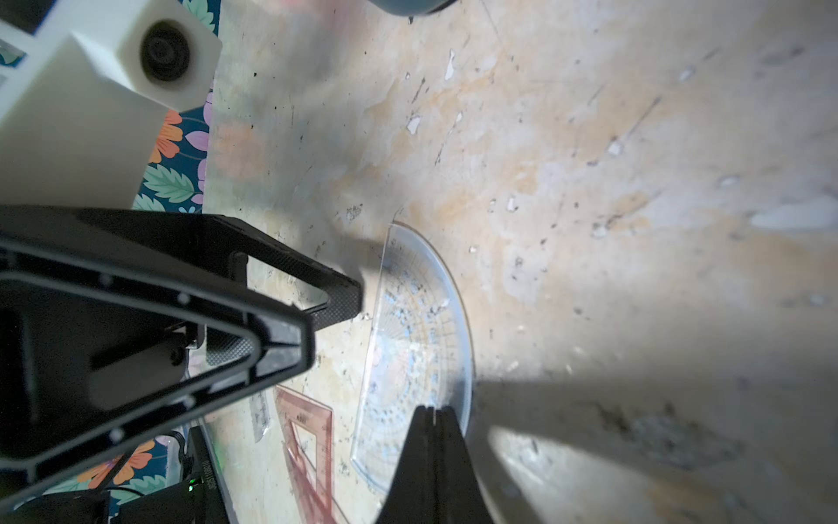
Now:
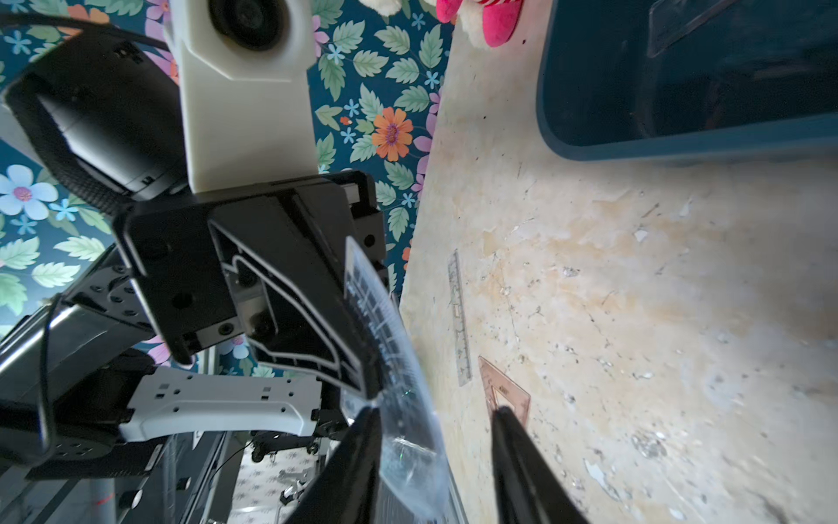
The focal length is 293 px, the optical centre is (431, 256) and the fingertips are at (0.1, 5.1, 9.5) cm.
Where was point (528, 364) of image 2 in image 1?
[325, 364]
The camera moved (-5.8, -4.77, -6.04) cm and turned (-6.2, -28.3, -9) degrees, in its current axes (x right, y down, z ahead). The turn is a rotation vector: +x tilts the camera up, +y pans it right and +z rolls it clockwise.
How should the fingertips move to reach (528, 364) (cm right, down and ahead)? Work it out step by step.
Same point in image 1: (325, 364)
Lens distortion: small
Corrected for the turn = (325, 364) rotated by (6.2, 28.3, 9) degrees = (463, 318)
Parallax in x = 463 - 528 = -65 px
Pixels from centre = 463 - 431 = 32 px
Depth = (focal length * move right - pixels from centre * move ahead) / parallax = (293 * (-5.8) - 32 * (-6.04)) / (-65) = (-1699.4 - (-193.28)) / (-65) = -1506.12 / (-65) = 23.2 cm
Right of the camera: about 7.6 cm
Down from the camera: about 8.0 cm
Offset = (right, down, depth) - fingertips = (7.6, 8.0, 23.2) - (0.1, 5.1, 9.5) = (7.5, 2.9, 13.7) cm
Between the fingers? no
